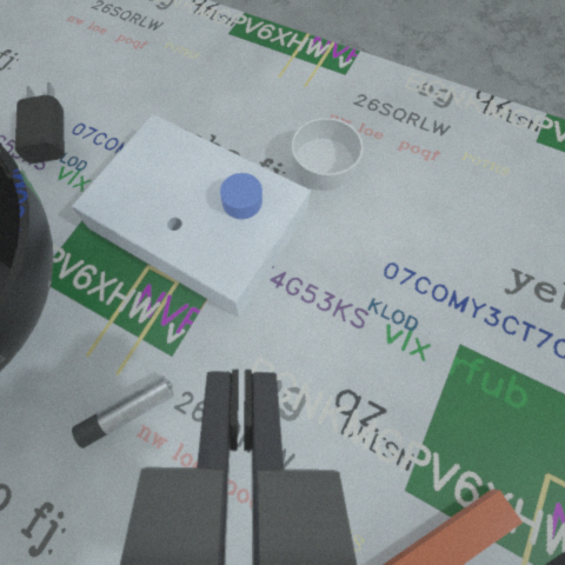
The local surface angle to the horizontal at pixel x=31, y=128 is 0 deg.
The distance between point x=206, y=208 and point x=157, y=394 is 88 millimetres.
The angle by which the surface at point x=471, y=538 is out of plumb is 90 deg.
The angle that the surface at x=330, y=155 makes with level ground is 0 deg.
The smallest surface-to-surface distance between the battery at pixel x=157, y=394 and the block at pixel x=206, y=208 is 42 millimetres.
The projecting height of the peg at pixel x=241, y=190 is 10 millimetres.
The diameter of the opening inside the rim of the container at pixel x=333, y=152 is 35 millimetres.
